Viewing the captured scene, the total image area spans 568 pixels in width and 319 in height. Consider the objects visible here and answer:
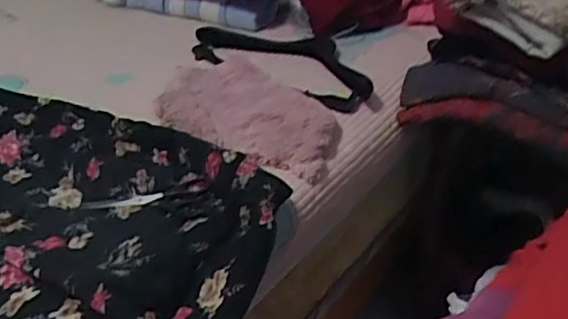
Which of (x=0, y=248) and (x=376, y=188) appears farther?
(x=376, y=188)

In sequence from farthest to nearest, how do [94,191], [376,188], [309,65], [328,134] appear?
[309,65] → [376,188] → [328,134] → [94,191]

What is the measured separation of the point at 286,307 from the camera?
738 mm

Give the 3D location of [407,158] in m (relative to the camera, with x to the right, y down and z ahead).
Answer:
(0.185, -0.002, 0.879)

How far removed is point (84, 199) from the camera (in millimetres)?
664

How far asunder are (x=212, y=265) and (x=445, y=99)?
0.389 meters

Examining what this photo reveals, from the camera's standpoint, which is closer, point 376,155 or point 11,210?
point 11,210

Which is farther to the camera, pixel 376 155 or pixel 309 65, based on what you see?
pixel 309 65

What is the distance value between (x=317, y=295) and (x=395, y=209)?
0.753 feet

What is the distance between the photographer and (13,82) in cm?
90.3

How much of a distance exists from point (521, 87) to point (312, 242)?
0.325m

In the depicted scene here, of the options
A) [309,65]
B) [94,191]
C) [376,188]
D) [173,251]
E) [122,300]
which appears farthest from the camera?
[309,65]

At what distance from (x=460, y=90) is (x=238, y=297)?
1.359 feet

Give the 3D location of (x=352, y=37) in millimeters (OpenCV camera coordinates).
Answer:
(123, -218, 1045)

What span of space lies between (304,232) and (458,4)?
348 millimetres

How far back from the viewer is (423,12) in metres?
1.080

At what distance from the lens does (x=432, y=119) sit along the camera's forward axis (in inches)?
33.52

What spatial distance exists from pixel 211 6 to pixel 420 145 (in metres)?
0.536

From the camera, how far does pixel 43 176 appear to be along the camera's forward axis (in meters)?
0.688

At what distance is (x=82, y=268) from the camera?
1.802ft

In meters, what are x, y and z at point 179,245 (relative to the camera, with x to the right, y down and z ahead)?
(-0.103, 0.085, 0.579)

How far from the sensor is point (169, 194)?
641 millimetres

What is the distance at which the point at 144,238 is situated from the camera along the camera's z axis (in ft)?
1.918
